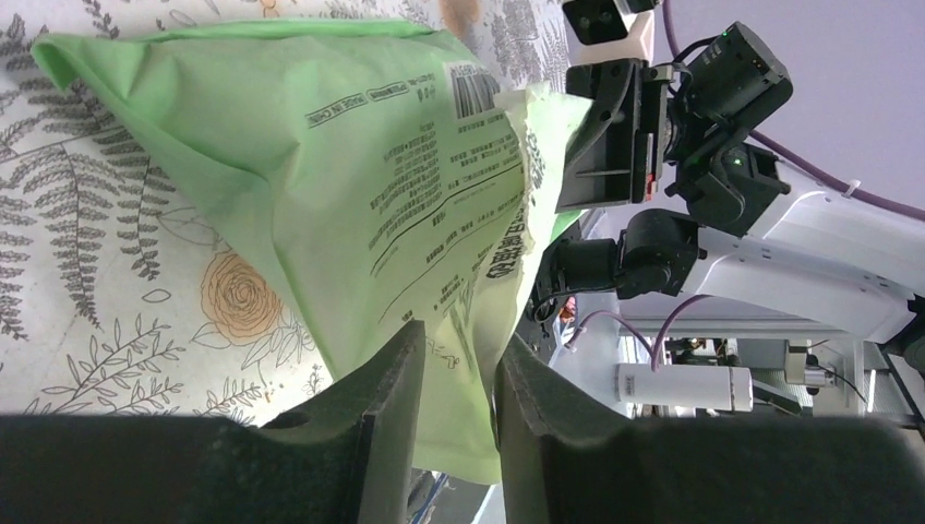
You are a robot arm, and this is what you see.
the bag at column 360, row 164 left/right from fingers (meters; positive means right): -0.034
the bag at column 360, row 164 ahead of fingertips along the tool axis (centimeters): 5.1
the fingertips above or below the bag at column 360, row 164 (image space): below
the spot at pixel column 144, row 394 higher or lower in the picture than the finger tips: lower
